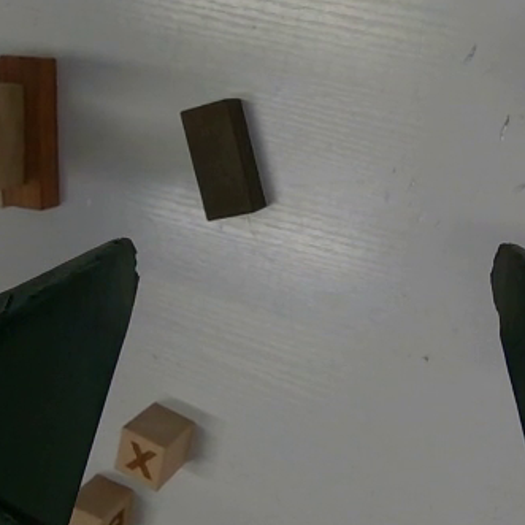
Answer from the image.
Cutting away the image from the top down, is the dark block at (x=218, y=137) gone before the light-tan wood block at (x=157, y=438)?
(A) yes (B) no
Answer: (A) yes
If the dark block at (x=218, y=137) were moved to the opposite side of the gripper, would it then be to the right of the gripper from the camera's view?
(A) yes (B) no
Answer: (A) yes
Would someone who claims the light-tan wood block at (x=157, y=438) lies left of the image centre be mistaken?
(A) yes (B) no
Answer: (B) no
